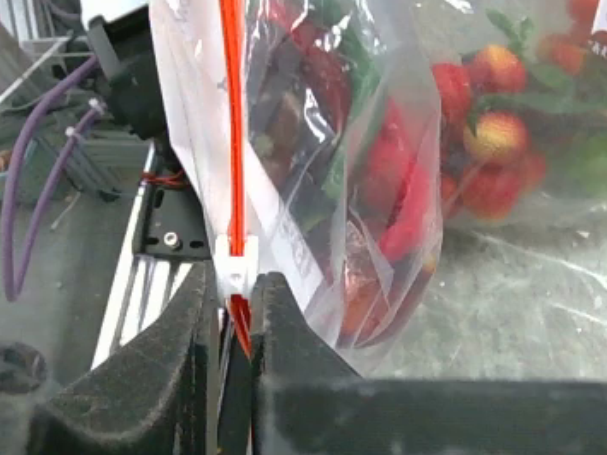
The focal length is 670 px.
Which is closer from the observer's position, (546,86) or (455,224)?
(546,86)

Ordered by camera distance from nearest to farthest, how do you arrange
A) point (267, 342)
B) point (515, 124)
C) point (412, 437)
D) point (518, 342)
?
point (412, 437) → point (267, 342) → point (515, 124) → point (518, 342)

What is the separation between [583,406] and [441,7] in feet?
1.264

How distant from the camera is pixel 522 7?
0.396m

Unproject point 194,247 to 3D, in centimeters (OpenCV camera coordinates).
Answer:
(-8.1, 1.4, 49.7)

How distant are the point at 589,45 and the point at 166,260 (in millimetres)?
317

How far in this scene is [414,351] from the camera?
0.446m

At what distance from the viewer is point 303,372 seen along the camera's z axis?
88 millimetres

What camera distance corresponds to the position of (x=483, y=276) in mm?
461

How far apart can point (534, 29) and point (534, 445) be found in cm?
41.0

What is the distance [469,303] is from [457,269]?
0.082ft

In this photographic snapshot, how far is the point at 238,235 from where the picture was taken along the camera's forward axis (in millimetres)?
148

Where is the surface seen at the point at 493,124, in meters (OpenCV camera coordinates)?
(0.110, -0.060, 0.394)

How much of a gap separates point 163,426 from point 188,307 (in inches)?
1.84

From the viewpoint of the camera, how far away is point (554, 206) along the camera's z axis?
1.432 ft

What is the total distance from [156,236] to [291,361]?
0.420m

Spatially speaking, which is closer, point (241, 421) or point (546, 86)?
point (546, 86)

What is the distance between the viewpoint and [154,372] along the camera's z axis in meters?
0.088

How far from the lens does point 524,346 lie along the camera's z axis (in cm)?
43.9

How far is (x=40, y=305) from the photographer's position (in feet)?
4.050

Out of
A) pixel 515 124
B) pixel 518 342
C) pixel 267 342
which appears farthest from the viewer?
pixel 518 342

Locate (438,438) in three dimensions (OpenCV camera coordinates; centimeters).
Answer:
(0.6, 1.0, 3.3)

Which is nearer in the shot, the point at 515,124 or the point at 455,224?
the point at 515,124
